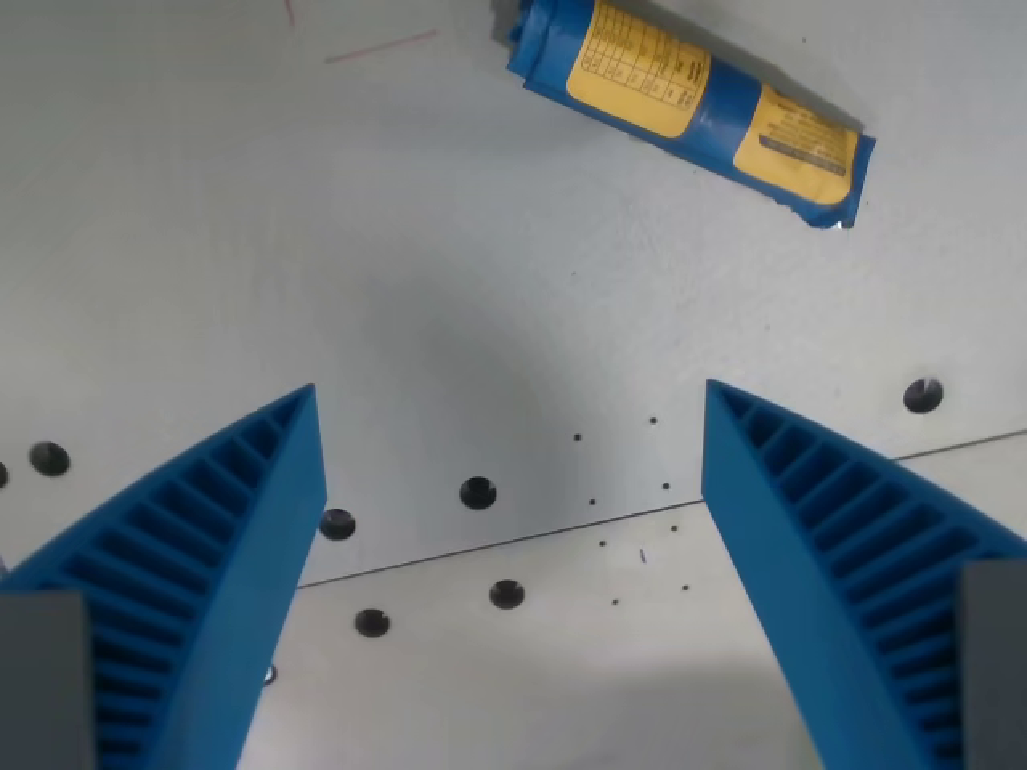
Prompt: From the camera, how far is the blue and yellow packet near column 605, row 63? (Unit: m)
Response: 0.357

